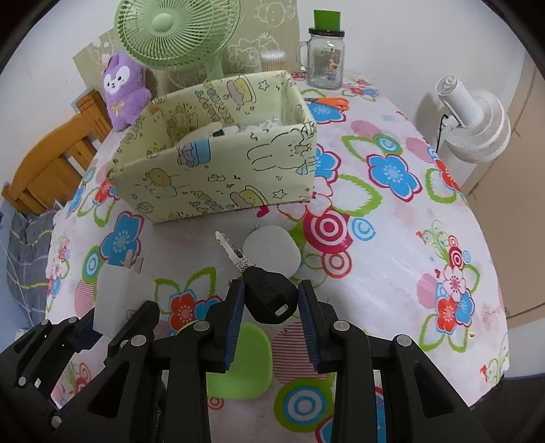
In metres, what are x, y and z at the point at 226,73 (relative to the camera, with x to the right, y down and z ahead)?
(-0.115, -0.410, 0.415)

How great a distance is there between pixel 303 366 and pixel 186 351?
127 millimetres

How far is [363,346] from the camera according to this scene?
6.2 centimetres

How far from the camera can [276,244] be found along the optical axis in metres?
0.187

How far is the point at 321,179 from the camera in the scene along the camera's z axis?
0.781 ft

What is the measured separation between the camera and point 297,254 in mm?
182

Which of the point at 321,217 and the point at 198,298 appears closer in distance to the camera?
the point at 198,298

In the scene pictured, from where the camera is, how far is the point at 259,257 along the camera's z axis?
18.3 centimetres

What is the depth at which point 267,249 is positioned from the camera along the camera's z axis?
0.186m

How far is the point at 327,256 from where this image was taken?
0.194 metres

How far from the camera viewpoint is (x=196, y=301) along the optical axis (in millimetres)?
185

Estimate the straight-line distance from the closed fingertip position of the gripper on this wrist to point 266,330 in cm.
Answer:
6.1

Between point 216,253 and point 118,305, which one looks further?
point 216,253

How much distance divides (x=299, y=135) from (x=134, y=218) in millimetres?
234

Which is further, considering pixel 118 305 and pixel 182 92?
pixel 182 92

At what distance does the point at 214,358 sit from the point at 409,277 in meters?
0.192

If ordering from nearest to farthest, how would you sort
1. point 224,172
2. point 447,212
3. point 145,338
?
point 145,338
point 224,172
point 447,212

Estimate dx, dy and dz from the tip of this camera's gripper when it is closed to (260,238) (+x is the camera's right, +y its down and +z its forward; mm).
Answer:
(-11, -32, 64)

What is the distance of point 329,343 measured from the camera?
7.0cm

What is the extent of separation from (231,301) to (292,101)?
0.190m

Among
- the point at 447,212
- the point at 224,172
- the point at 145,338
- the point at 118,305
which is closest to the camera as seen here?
the point at 145,338

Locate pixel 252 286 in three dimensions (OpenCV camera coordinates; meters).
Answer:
(-0.011, 0.031, 0.119)

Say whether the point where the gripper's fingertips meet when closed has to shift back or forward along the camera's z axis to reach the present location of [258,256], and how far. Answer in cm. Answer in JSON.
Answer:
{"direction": "forward", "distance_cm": 5.5}

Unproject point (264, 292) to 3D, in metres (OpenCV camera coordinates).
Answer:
(-0.004, 0.033, 0.116)

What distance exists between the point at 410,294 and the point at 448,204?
0.147 m

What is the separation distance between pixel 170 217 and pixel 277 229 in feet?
0.404

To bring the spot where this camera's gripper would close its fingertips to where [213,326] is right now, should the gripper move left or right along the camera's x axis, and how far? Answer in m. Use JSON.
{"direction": "left", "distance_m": 0.025}
